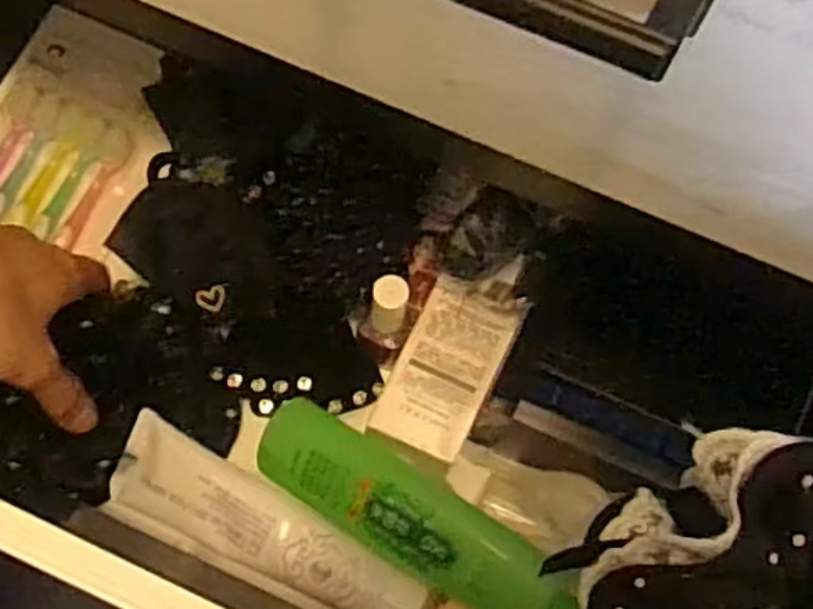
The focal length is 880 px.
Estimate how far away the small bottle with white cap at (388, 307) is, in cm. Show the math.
Endpoints: (395, 274), (378, 345)
Real size ≈ 3.7 cm
Size in the image = √((395 − 378)² + (345 − 274)²) = 73 px
Depth = focal length × real size / size in the image = 880 × 3.7 / 73 = 44.6 cm
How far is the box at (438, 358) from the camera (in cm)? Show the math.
Endpoints: (489, 282), (406, 445)
Real size ≈ 9.5 cm
Size in the image = √((489 − 406)² + (445 − 282)²) = 183 px
Depth = focal length × real size / size in the image = 880 × 9.5 / 183 = 45.7 cm
